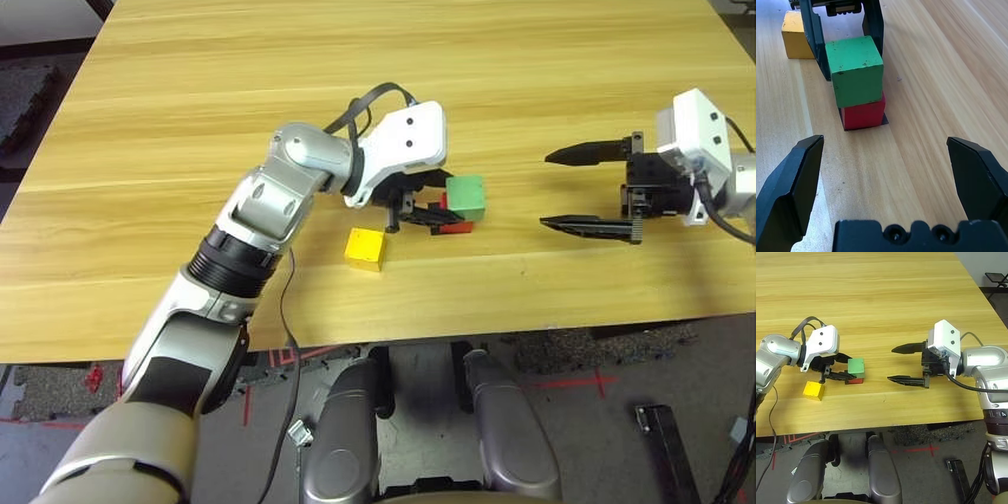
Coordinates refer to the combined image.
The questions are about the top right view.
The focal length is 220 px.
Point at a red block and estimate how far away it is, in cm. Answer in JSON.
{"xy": [863, 116], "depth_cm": 21.3}
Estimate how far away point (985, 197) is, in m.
0.088
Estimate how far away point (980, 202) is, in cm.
9.2
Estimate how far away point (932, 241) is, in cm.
5.5
